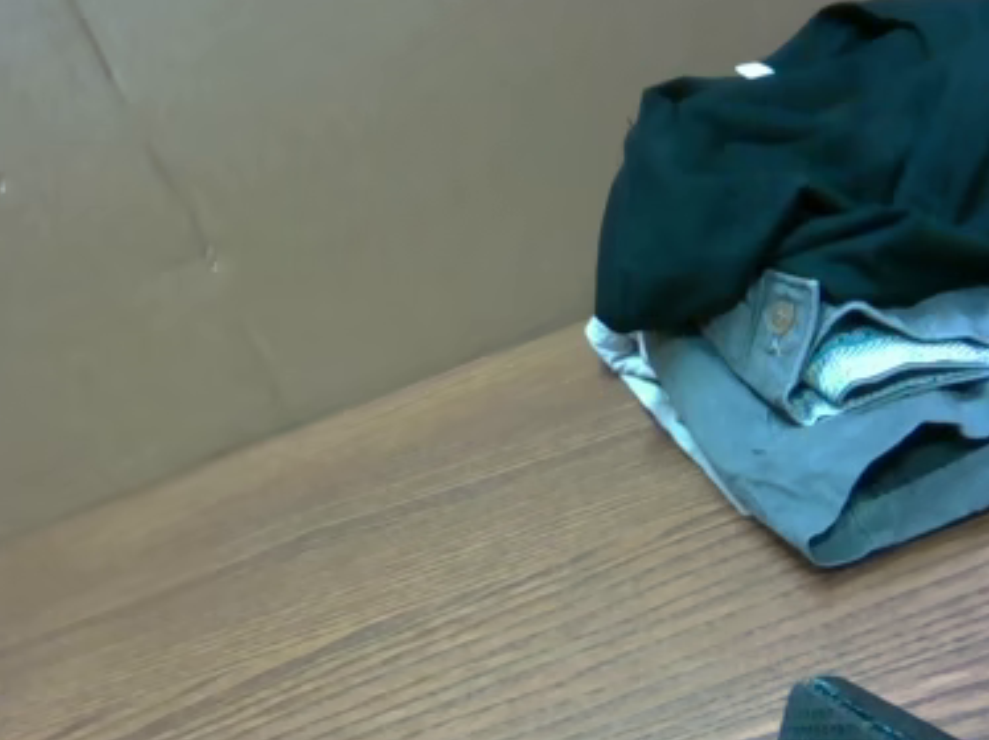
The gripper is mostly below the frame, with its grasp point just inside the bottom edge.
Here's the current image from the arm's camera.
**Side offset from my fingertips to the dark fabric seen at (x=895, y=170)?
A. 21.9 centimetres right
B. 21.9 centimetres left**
A

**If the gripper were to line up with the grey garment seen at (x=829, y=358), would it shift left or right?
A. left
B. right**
B

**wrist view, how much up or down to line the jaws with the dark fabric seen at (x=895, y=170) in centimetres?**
1.2 centimetres up.

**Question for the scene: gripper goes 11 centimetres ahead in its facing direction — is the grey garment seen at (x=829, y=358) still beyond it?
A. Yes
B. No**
A

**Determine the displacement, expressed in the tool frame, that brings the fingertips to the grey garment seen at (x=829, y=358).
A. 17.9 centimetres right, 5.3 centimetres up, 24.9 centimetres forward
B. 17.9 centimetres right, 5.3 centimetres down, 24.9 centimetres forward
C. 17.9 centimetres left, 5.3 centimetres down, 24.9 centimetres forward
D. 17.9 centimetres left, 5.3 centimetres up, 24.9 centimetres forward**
B

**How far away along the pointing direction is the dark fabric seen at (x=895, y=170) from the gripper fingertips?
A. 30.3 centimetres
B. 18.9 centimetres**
A

